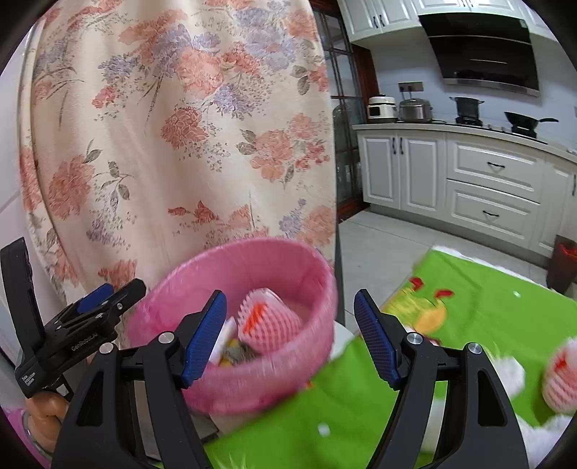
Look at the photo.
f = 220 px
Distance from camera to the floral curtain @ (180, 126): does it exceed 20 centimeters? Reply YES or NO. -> YES
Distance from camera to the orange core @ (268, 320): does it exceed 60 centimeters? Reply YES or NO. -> NO
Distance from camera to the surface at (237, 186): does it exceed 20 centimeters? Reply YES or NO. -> YES
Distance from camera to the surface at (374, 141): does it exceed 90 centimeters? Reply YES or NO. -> YES
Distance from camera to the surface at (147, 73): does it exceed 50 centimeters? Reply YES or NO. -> NO
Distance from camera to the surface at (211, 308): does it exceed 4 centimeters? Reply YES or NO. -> YES
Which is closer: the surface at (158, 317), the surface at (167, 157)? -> surface at (158, 317)
